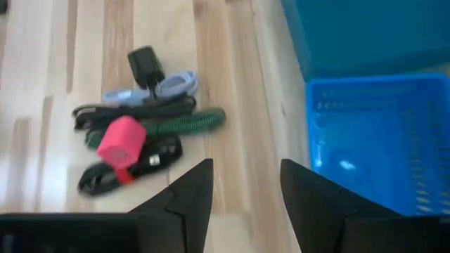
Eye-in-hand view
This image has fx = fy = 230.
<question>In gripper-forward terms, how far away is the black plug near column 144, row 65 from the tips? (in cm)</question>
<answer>17.6 centimetres.</answer>
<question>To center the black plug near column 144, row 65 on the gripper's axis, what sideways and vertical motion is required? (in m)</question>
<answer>Left by 0.106 metres and up by 0.032 metres.</answer>
